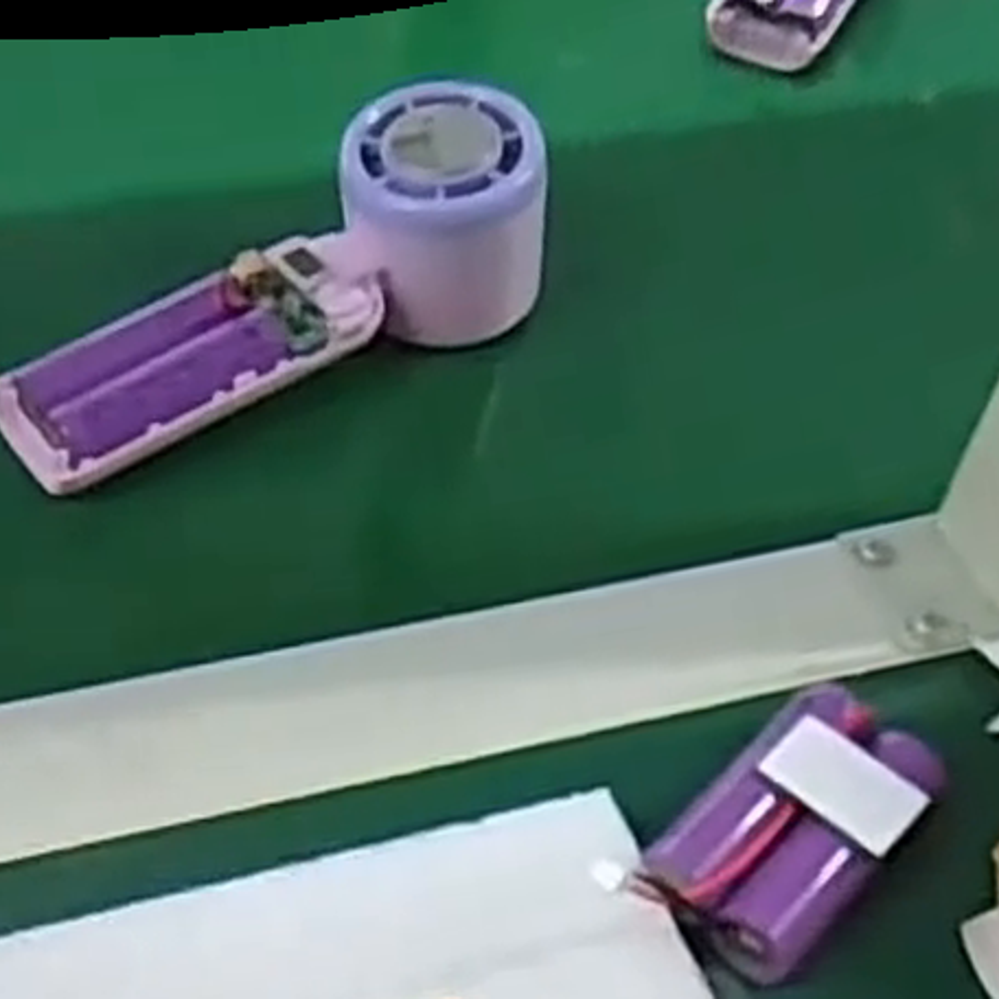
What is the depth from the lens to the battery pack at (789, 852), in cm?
35.5
